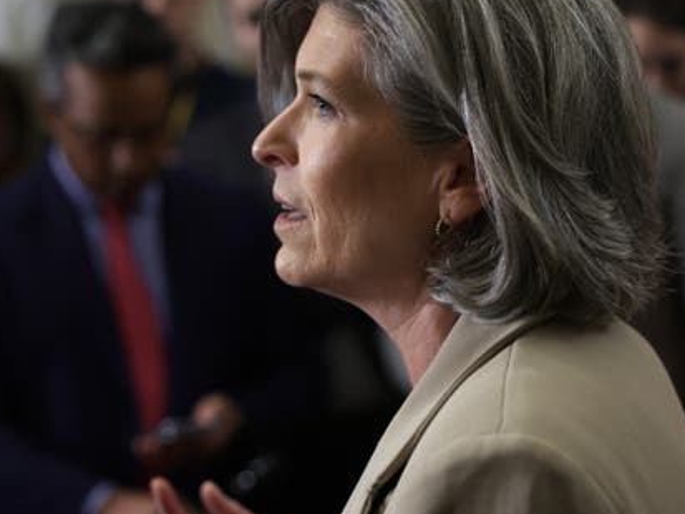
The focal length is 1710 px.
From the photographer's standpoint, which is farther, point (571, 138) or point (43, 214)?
point (43, 214)

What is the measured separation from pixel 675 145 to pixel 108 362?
1050 mm

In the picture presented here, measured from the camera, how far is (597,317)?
1.59 meters

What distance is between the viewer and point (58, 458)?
2.98 m

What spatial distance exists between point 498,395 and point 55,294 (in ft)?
5.55

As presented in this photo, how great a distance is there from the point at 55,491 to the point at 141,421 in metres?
0.21

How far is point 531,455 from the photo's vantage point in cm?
136

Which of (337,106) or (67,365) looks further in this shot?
(67,365)

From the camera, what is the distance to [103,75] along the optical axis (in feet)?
10.2

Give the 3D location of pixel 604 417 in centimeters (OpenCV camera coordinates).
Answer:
(22, 14, 146)

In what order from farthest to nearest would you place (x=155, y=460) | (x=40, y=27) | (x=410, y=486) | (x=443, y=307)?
(x=40, y=27), (x=155, y=460), (x=443, y=307), (x=410, y=486)

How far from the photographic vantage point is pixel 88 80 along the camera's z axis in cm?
312

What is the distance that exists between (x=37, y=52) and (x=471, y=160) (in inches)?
182

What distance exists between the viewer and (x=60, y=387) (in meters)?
2.98

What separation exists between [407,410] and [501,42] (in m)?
0.36

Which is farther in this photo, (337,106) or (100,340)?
(100,340)

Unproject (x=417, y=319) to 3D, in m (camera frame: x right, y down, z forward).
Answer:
(0.07, 0.06, 1.69)

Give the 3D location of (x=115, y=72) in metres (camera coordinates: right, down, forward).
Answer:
(-0.42, -0.34, 3.12)

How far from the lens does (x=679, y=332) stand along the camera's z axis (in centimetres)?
290

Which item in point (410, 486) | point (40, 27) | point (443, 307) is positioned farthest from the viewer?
point (40, 27)

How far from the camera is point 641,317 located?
2.56 m

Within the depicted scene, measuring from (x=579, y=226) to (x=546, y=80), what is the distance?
0.14 m

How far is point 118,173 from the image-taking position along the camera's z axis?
310 centimetres
